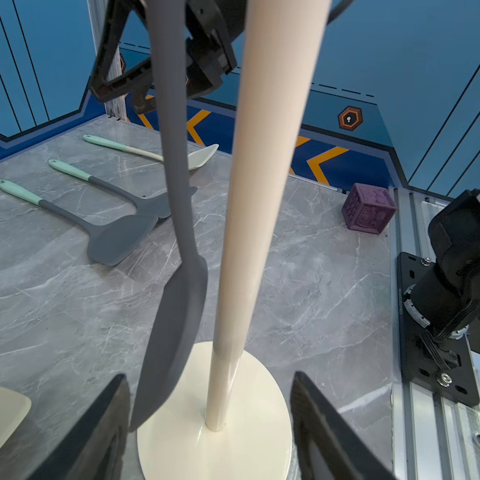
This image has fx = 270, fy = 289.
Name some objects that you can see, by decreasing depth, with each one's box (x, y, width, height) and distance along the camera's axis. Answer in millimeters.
- purple cube: [342, 183, 55, 52]; 442 mm
- white round stand: [137, 342, 156, 138]; 243 mm

